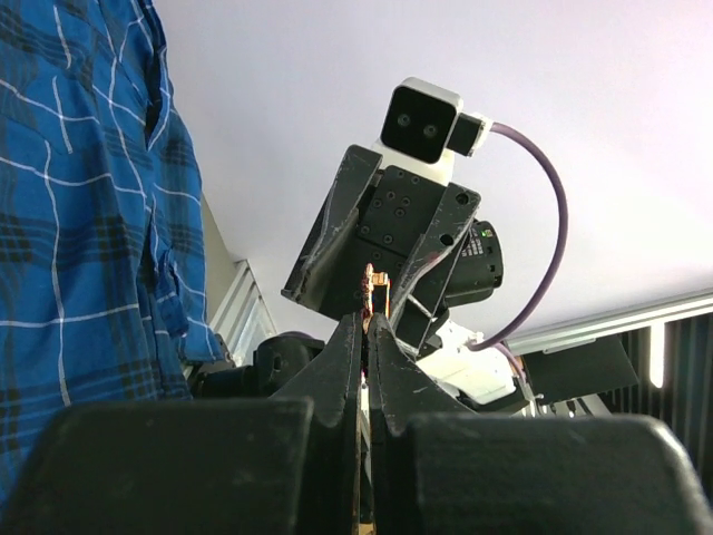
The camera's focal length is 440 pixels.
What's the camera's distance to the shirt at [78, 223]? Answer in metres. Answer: 0.362 m
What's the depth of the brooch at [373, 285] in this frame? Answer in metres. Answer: 0.152 m
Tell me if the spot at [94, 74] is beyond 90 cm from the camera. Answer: No
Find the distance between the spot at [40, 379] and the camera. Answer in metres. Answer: 0.298 m
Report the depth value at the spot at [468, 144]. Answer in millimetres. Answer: 268 mm
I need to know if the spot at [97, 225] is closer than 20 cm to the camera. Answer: No
